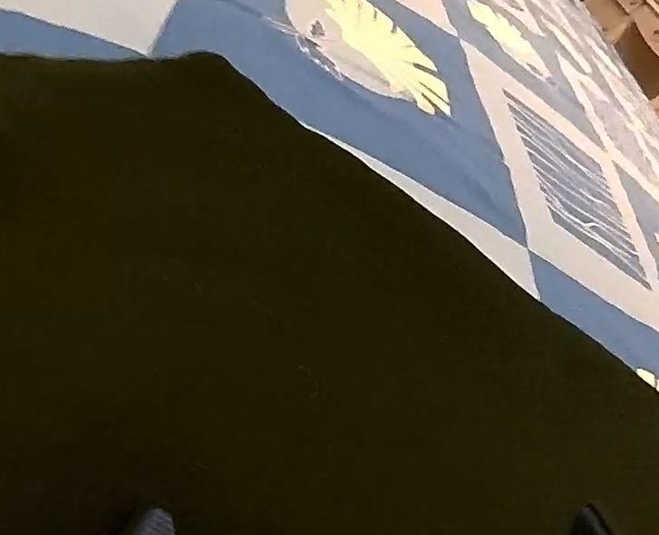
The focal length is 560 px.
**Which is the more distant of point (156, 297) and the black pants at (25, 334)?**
Looks like point (156, 297).

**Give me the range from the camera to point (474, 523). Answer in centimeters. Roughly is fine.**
Close to 16 centimeters.

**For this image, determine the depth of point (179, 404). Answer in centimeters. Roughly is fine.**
I'd say 13 centimeters.

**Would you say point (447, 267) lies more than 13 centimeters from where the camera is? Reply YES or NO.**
YES

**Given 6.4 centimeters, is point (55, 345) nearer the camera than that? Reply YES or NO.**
NO

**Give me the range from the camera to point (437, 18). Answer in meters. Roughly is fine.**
About 0.47 meters from the camera.

